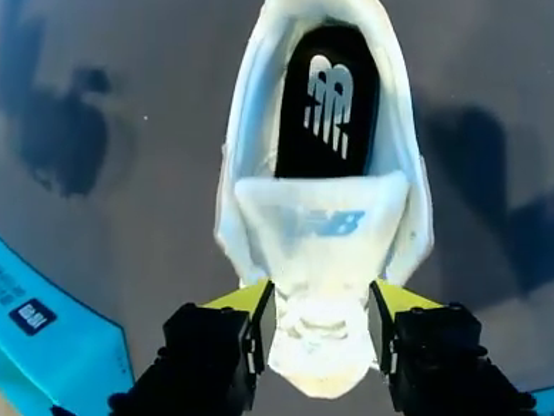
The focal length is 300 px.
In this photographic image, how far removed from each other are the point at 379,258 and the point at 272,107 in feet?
0.330

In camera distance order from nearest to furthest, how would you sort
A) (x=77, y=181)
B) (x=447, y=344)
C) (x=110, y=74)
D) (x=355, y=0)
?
(x=447, y=344)
(x=355, y=0)
(x=110, y=74)
(x=77, y=181)

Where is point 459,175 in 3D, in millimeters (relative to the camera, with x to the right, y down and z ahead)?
(139, -21, 199)

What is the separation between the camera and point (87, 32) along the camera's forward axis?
0.237m

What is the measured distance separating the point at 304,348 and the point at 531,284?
0.749ft

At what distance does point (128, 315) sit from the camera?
0.304m

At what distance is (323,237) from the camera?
115mm

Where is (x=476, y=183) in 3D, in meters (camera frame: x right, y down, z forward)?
(0.154, -0.015, 0.198)

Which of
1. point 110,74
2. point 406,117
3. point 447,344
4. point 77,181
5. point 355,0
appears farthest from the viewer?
point 77,181

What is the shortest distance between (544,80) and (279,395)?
0.405 metres

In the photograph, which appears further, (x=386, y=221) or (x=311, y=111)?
(x=311, y=111)

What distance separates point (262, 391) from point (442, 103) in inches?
13.01

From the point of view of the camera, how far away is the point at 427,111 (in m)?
0.193

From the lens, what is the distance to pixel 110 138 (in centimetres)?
25.5

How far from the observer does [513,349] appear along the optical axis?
0.224 meters

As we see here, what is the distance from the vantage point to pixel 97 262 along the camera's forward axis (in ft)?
0.969

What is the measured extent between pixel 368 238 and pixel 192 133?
0.176 meters

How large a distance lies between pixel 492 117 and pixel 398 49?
133 mm

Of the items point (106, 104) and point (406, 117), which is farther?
point (106, 104)

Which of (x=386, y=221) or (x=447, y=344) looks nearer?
(x=447, y=344)

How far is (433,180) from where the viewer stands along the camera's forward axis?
0.205 m

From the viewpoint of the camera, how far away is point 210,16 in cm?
20.9

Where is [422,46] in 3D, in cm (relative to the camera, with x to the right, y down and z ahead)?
(10.6, -12.0, 18.2)
